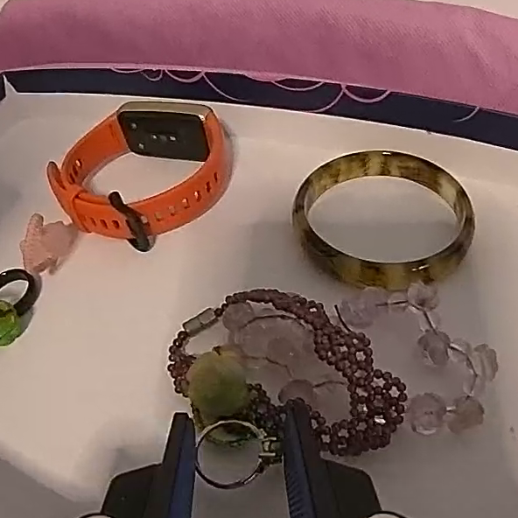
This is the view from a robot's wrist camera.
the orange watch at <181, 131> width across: 0.067 metres
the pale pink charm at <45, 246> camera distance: 0.189 metres
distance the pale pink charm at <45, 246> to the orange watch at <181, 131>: 0.069 metres
